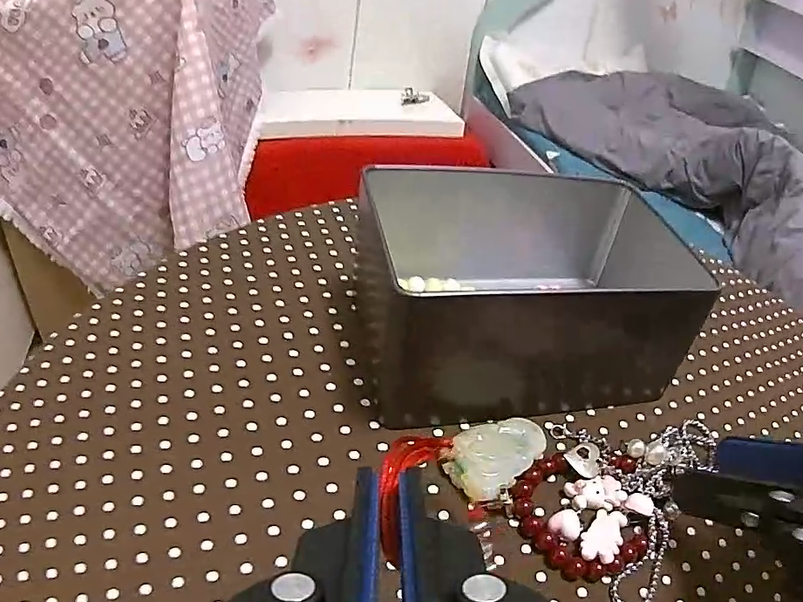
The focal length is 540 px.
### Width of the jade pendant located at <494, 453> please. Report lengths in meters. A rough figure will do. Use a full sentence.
To grasp the jade pendant located at <494, 453>, the gripper must open about 0.03 meters.

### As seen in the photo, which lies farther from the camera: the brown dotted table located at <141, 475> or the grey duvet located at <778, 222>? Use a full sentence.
Of the brown dotted table located at <141, 475> and the grey duvet located at <778, 222>, the one with the larger depth is the grey duvet.

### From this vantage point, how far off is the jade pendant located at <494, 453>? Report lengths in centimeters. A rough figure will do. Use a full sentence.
The jade pendant located at <494, 453> has a depth from the camera of 20 centimeters.

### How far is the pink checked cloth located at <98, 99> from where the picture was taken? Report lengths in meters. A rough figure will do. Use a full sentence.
Seen from the camera, the pink checked cloth located at <98, 99> lies at a depth of 0.73 meters.

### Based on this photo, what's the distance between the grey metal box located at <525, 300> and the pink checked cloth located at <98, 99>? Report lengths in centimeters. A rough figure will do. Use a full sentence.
distance from the grey metal box located at <525, 300> to the pink checked cloth located at <98, 99> is roughly 86 centimeters

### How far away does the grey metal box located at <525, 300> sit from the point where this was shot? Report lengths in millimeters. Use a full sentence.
In this image, the depth of the grey metal box located at <525, 300> is roughly 176 millimeters.

